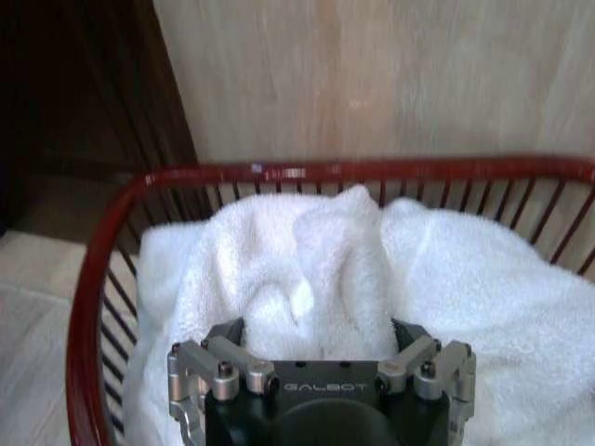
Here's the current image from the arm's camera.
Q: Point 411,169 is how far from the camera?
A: Somewhere near 250 millimeters.
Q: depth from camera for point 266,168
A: Somewhere near 264 millimeters.
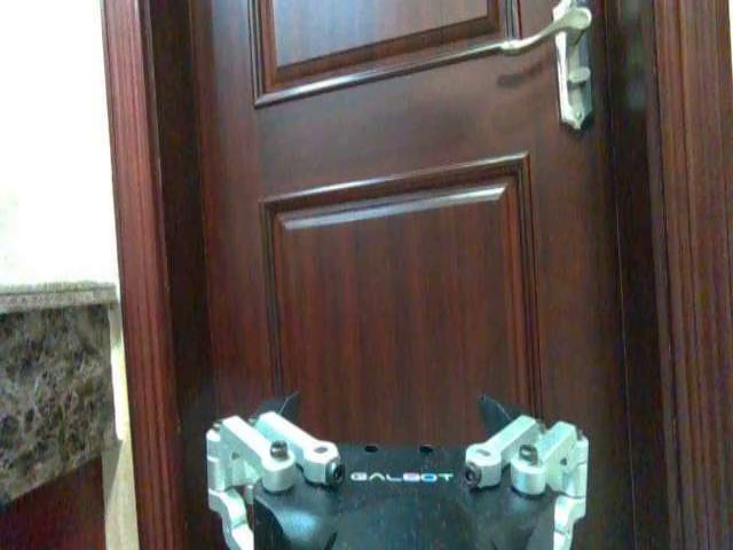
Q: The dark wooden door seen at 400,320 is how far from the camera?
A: Somewhere near 602 millimeters.
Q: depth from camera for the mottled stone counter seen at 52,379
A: Somewhere near 497 millimeters.
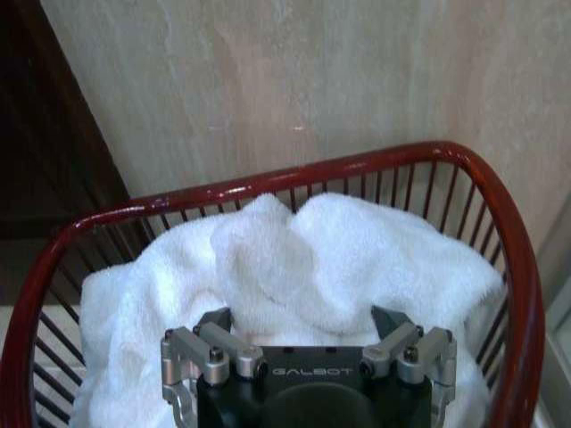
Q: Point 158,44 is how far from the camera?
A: Somewhere near 243 millimeters.
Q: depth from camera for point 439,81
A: Somewhere near 253 millimeters.
